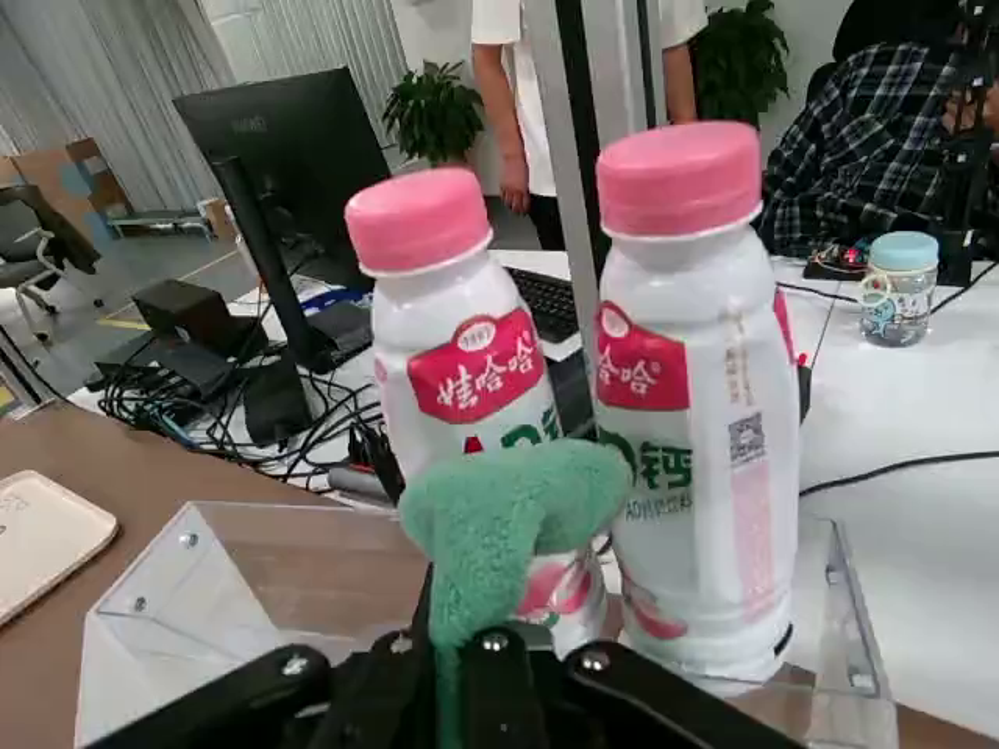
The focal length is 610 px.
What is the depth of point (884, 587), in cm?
45.5
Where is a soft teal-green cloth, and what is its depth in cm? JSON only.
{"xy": [487, 511], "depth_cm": 13.4}
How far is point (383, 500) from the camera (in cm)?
64.9
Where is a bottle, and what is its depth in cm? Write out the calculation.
Pixel: (695, 367)
Opposite edges: (598, 420), (797, 399)
Size in the image = sqrt((797 - 598)^2 + (420 - 399)^2) = 200 px
Real size: about 5.5 cm
Distance = focal length * real size / size in the image = 610 * 5.5 / 200 = 16.8 cm
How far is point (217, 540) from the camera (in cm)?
36.4
